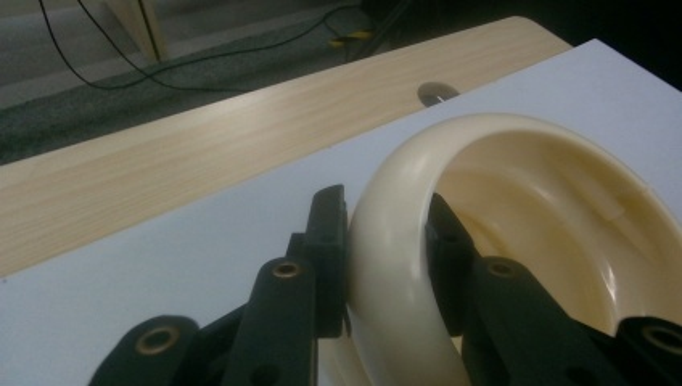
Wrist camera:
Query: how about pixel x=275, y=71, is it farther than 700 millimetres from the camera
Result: yes
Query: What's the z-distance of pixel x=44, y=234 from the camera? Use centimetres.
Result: 21.7 centimetres
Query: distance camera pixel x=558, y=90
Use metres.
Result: 0.354 metres
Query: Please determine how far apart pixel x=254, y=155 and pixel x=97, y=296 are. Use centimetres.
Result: 14.1 centimetres
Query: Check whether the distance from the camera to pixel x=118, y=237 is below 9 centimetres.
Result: no
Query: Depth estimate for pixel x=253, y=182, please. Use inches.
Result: 9.3 inches
